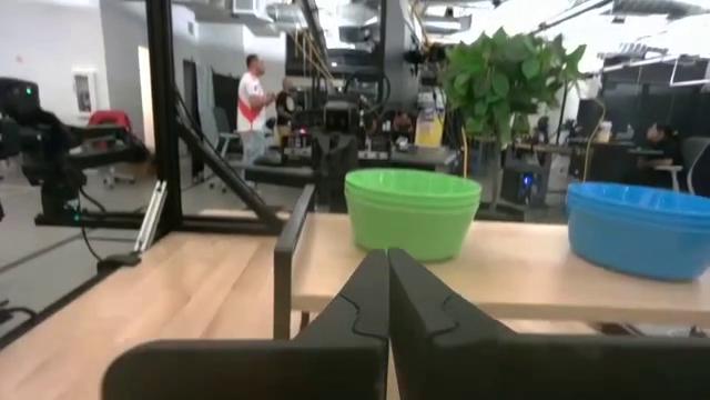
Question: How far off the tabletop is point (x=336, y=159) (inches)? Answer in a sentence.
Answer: Its height is 1.5 inches.

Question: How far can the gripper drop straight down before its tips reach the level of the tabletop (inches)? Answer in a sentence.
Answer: The drop is 2.8 inches.

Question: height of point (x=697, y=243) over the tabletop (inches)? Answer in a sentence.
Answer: Its height is 1.7 inches.

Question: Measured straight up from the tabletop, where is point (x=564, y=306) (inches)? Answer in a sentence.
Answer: It's 0.0 inches up.

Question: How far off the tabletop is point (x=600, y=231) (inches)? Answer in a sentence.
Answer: Its height is 1.4 inches.

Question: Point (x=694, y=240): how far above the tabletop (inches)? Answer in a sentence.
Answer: Its height is 1.7 inches.

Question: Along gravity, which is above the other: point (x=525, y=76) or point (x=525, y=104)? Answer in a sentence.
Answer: Point (x=525, y=76) is higher.

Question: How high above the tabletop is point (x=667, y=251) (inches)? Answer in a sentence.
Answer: Its height is 1.3 inches.

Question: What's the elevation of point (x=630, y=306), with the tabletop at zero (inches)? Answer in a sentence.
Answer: Its height is 0.0 inches.

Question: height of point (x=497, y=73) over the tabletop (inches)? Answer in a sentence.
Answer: Its height is 7.4 inches.

